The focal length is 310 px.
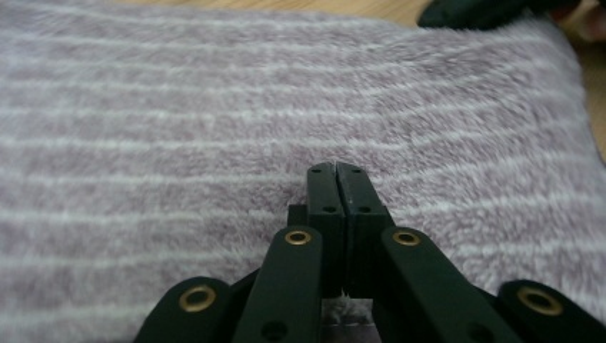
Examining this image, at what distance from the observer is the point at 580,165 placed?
127 mm

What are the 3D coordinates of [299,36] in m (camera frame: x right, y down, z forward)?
(-0.002, -0.069, 0.158)

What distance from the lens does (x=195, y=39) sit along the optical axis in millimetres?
158

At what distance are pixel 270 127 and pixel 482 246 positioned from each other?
8.8cm

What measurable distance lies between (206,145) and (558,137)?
14.8cm

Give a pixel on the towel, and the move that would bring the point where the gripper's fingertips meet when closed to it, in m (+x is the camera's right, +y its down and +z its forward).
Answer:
(177, 120), offset (-0.062, -0.029, 0.016)

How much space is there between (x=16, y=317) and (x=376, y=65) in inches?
6.37

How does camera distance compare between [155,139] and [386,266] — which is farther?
[155,139]

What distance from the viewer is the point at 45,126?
0.13m

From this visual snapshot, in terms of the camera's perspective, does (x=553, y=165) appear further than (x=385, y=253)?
Yes

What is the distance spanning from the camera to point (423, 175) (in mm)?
117

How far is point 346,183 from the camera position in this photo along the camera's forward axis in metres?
0.09

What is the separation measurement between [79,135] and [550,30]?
215 mm

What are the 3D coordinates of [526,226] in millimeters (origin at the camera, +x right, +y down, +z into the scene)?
(75, 18, 104)

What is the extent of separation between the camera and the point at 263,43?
0.16m

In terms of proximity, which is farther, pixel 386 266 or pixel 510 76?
pixel 510 76

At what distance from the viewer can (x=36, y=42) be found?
15.1 cm

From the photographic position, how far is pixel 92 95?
14.3 cm
